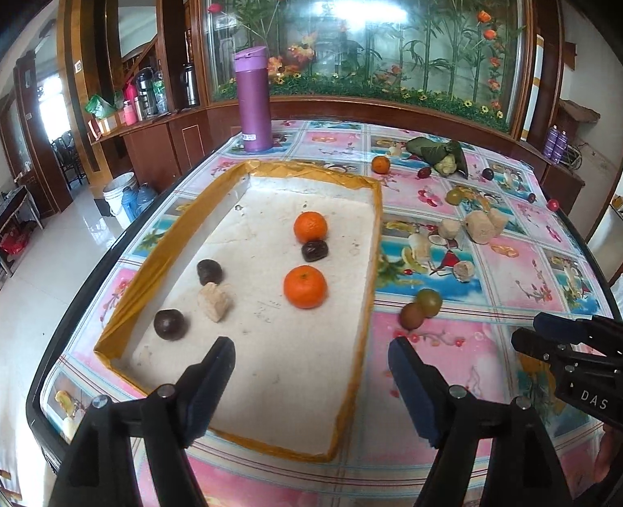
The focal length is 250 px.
<question>Is the surface at 422,103 further away from the camera than the surface at 186,347? Yes or no?</question>
<answer>Yes.</answer>
<question>Locate a brown fruit and estimate the distance from the camera (cm). If something is missing from the image, reply missing.</question>
<answer>410,316, 18.1 centimetres</answer>
<question>Give the pixel coordinates of a tan chunk. If something is missing from the image, reply missing.</question>
<answer>215,300</answer>
<question>Who's closer to the camera, the surface at 493,106 or the purple flask seen at 254,100? If something is missing from the image, reply missing.</question>
<answer>The purple flask seen at 254,100.</answer>
